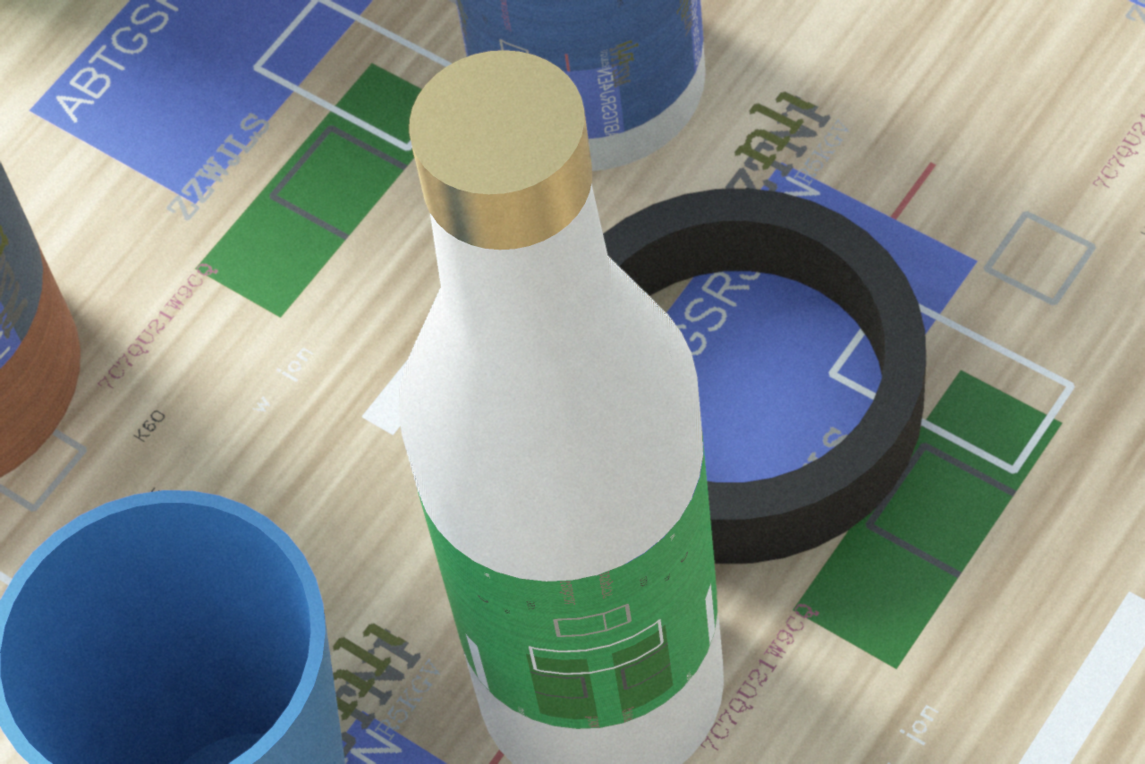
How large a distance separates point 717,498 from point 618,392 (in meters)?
0.148

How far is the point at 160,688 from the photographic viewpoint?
63.0 centimetres

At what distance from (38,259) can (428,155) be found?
9.79 inches

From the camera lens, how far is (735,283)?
715 mm

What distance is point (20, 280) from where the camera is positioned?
0.668m

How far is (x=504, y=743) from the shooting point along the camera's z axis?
64.5 centimetres

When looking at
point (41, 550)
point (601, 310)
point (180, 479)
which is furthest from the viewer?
point (180, 479)

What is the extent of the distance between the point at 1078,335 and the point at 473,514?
228 millimetres

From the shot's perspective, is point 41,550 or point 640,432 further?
point 41,550

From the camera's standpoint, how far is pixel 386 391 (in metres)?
0.708

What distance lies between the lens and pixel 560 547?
535mm

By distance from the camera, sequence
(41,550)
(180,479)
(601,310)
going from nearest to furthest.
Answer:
(601,310)
(41,550)
(180,479)

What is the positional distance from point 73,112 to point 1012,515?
28.5 cm

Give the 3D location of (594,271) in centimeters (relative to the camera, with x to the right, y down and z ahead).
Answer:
(0.4, -2.0, 49.1)

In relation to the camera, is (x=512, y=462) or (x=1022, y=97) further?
(x=1022, y=97)

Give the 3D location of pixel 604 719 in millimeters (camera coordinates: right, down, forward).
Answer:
(7, 75, 608)

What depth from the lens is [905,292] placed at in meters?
0.681

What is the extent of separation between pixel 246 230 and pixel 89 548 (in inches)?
6.84

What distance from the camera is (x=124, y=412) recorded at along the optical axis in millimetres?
711

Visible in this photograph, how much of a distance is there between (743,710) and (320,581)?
0.366 feet

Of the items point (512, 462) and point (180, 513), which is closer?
point (512, 462)

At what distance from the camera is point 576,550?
537mm

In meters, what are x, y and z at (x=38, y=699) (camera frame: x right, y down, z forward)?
(-0.114, 0.068, 0.581)
